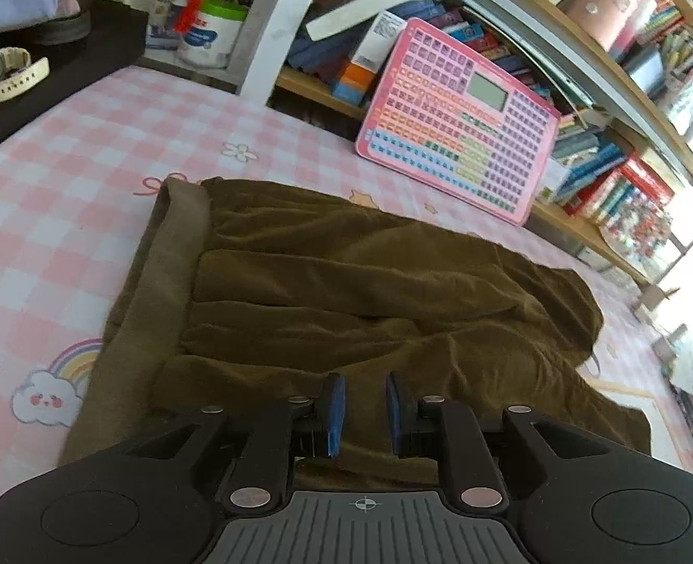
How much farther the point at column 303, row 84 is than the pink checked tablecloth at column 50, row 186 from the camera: 27 cm.
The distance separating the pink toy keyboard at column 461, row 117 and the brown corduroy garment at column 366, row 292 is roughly 38 cm.
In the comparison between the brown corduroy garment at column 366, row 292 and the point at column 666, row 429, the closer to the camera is the brown corduroy garment at column 366, row 292.
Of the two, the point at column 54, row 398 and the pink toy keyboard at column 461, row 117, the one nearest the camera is the point at column 54, row 398.
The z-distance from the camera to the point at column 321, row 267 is 25 cm.
